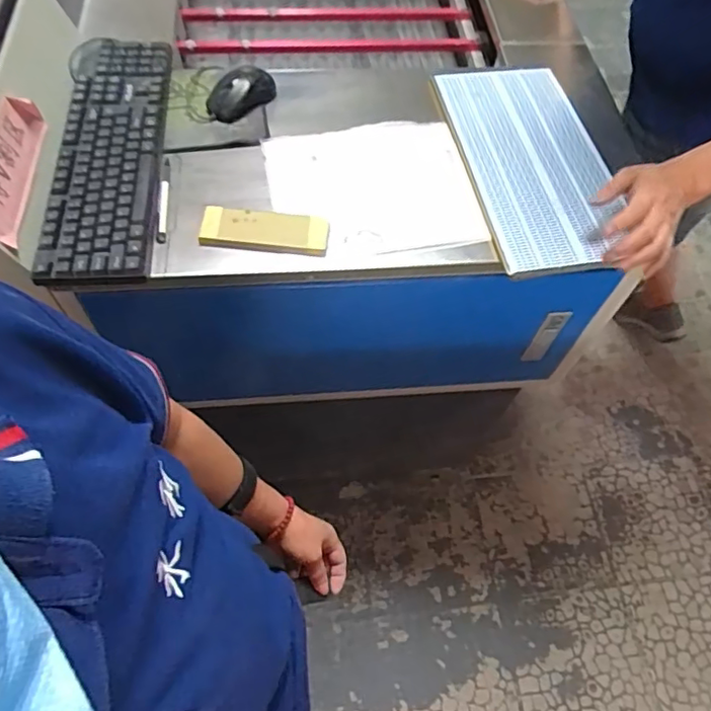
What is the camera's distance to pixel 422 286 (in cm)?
74.8

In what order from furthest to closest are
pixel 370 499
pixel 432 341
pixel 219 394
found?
pixel 370 499
pixel 219 394
pixel 432 341

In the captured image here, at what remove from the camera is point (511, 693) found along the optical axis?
129.3cm

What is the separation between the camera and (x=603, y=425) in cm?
164.2

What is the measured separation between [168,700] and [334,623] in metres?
1.217

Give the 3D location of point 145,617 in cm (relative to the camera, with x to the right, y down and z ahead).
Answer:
(-9.1, 11.4, 25.4)

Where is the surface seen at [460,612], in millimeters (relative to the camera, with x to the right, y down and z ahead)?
(248, 607, 1379)

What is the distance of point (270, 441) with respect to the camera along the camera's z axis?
1251mm

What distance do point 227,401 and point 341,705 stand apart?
76.2 cm

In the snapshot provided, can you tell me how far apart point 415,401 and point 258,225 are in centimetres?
51.4

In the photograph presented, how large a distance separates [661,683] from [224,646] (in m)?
1.401

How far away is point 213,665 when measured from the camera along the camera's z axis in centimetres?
28.2

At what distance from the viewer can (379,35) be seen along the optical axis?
4.155 feet

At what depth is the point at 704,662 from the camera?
134.3cm

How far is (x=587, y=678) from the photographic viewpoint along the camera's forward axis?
51.95 inches

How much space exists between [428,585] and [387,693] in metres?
0.248

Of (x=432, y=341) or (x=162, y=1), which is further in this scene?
(x=162, y=1)

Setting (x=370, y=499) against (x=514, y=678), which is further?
(x=370, y=499)

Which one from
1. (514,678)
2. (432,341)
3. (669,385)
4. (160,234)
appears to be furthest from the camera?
(669,385)

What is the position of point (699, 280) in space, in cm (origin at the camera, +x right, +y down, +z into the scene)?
(114.8, -25.2, 194.7)

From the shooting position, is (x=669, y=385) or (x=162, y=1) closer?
(x=162, y=1)

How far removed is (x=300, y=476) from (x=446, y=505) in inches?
15.65

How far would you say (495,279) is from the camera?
0.741 metres
